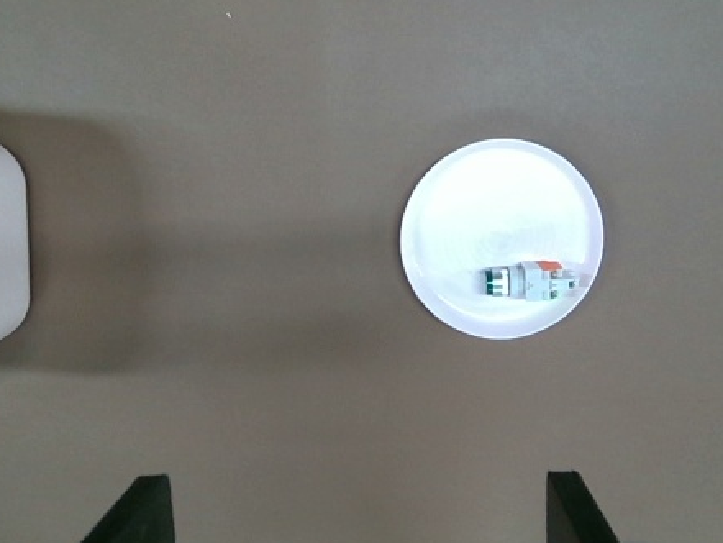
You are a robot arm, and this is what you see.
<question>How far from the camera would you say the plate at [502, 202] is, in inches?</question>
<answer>23</answer>
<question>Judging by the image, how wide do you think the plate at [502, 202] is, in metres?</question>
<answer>0.18</answer>
